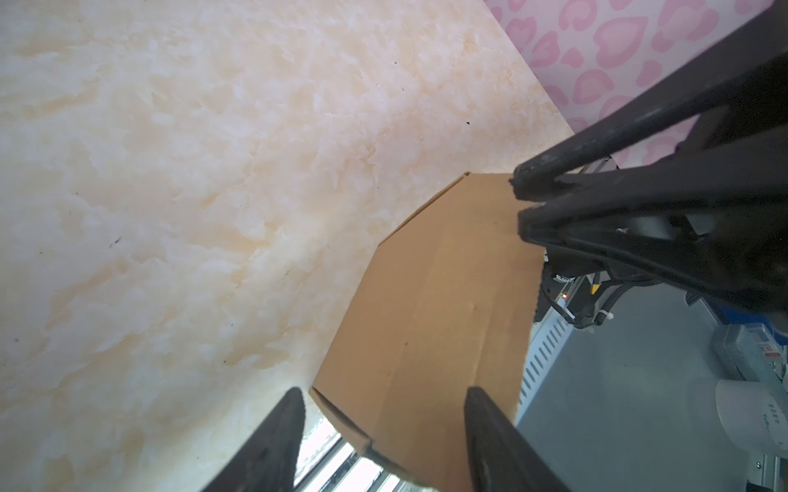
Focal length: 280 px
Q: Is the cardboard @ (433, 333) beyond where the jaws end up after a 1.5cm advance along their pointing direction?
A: yep
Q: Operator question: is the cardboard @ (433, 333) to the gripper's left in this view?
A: nope
